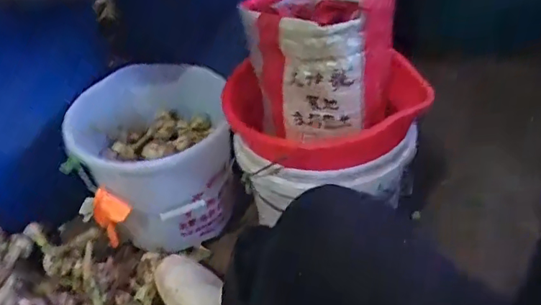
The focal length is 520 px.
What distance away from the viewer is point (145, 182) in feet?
2.565

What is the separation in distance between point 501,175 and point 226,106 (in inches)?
18.16

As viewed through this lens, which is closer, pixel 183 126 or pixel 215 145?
pixel 215 145

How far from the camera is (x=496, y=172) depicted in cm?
83.6

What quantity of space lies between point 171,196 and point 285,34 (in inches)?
12.53

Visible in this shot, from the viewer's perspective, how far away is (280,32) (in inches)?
25.16

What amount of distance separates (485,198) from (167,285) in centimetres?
52.8

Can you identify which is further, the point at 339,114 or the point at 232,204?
the point at 232,204

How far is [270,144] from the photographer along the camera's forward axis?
679mm

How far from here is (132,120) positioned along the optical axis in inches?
42.41

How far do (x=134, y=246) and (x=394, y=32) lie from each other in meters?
0.578

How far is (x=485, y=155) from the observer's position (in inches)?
31.66

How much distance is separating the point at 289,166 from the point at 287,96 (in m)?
0.098

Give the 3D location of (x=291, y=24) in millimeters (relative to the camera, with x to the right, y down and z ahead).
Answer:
(26, -158, 643)

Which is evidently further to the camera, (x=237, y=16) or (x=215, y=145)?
(x=215, y=145)

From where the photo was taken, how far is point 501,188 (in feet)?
2.821

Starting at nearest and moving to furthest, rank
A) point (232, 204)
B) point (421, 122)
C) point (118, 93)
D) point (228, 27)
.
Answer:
point (421, 122) → point (228, 27) → point (232, 204) → point (118, 93)

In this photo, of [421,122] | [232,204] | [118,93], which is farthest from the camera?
[118,93]

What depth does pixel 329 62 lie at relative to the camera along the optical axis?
2.206 feet

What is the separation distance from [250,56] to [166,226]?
31.2cm

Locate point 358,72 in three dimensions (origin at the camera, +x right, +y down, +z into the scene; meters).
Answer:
(0.114, -0.104, 0.680)

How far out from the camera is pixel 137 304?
0.796 meters

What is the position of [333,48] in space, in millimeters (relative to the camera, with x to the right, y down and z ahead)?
(80, -132, 663)
